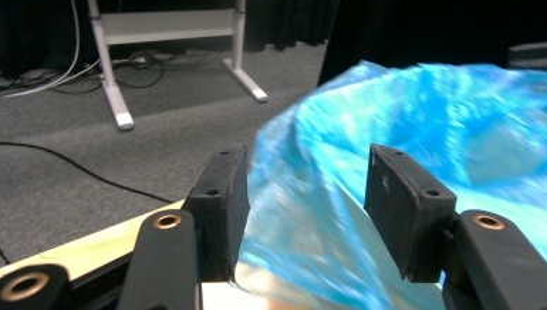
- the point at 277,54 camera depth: 2.32 metres
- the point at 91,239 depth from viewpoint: 0.40 metres
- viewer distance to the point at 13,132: 1.33 metres
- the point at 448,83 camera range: 0.20 metres
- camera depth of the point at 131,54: 1.92 metres
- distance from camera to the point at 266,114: 1.72 metres
